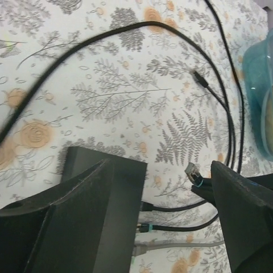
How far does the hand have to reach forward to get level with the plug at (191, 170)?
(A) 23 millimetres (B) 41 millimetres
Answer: (B)
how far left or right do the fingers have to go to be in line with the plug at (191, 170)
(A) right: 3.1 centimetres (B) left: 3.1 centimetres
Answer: (A)
